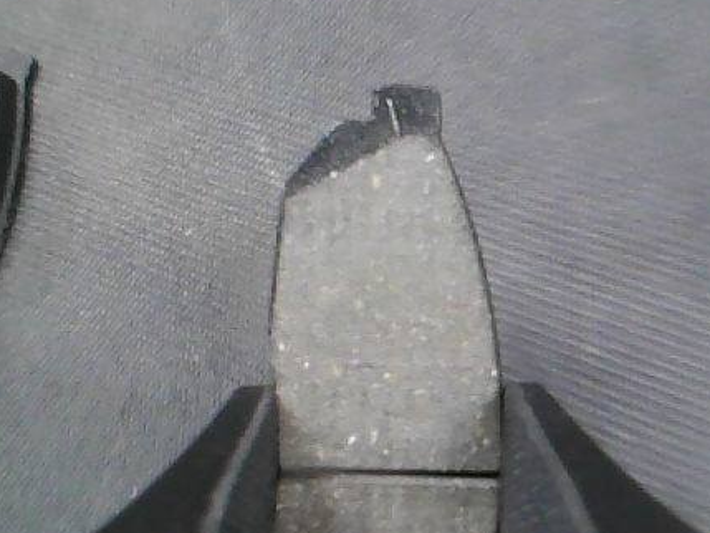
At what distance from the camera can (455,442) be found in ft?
0.395

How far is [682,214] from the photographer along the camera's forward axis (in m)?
0.186

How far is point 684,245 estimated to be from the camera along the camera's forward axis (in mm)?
185

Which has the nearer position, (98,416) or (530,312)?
(530,312)

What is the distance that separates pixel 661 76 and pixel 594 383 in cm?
7.4

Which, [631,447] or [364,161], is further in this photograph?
[631,447]

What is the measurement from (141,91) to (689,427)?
0.164 m

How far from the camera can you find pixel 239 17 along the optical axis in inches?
8.78

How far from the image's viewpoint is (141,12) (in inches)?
9.10

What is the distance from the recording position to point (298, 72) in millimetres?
216

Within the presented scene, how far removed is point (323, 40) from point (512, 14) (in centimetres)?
5.0

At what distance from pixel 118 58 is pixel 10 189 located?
4.6 centimetres

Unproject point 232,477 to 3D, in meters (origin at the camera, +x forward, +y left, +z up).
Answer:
(0.094, 0.014, -0.024)

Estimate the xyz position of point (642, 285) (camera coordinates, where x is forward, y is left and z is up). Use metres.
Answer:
(0.186, -0.066, -0.004)

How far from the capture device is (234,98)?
220 mm

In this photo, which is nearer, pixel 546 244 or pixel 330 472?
pixel 330 472

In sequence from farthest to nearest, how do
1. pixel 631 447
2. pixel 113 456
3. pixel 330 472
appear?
pixel 113 456
pixel 631 447
pixel 330 472

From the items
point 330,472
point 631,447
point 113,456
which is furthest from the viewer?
point 113,456

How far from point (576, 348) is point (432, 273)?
0.077 m

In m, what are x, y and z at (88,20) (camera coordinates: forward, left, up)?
(0.235, 0.076, 0.070)

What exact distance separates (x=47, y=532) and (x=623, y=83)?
0.184 metres

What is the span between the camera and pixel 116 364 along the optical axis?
21.9 cm

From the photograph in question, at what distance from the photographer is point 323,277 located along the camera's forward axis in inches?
4.92
